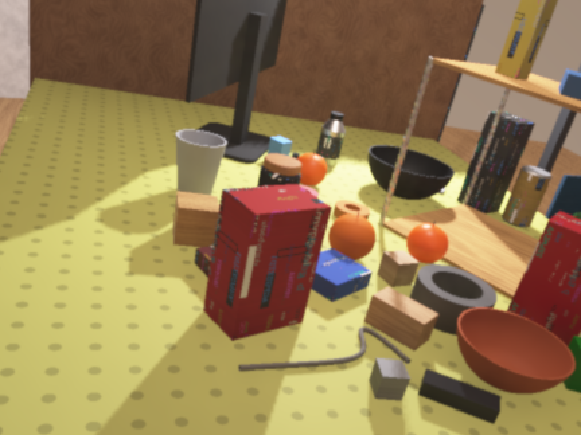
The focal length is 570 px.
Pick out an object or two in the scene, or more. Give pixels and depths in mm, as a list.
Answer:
- bowl [409, 181]: 1168 mm
- block [389, 379]: 587 mm
- box [534, 12]: 922 mm

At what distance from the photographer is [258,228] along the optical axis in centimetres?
59.2

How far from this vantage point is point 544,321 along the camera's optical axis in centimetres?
75.6

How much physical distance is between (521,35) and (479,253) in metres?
0.369

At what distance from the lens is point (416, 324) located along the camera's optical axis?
68.8 centimetres

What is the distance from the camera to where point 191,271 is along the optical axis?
768mm

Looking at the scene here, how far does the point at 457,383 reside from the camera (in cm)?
61.9

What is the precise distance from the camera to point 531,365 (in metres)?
0.697

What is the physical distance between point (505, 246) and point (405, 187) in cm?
23.4

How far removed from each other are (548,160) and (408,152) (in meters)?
1.078

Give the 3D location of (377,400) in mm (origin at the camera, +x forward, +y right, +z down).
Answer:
(594, 94, 199)

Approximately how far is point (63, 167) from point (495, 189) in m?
0.867

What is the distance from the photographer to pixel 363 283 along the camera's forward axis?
0.814m

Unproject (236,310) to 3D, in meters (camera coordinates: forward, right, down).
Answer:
(0.629, -0.060, 0.105)

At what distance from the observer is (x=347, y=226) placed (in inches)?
34.16
